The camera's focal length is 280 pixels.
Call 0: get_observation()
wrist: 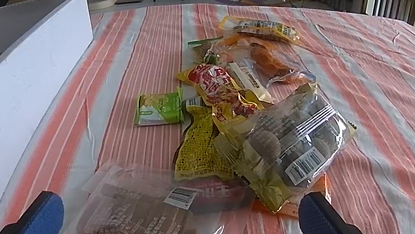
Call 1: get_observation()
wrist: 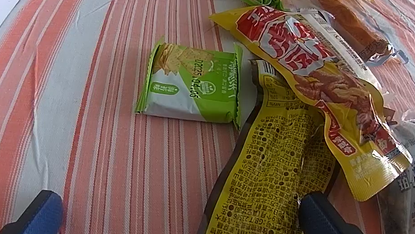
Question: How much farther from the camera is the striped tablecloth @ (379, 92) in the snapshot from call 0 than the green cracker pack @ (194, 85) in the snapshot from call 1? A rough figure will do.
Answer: 186 mm

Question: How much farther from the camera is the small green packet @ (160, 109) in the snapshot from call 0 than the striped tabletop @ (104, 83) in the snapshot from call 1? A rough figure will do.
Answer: 159 mm

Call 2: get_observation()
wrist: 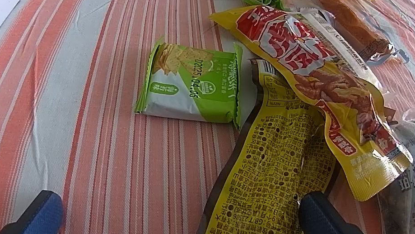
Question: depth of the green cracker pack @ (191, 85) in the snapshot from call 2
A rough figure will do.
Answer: Roughly 147 mm

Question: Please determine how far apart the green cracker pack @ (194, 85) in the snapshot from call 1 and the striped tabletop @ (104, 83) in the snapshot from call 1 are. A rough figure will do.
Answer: Roughly 52 mm

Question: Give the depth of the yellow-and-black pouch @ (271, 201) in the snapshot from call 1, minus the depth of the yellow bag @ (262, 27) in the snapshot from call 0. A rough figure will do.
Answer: -358 mm

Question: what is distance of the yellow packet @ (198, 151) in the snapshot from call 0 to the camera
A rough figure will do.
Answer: Roughly 250 mm

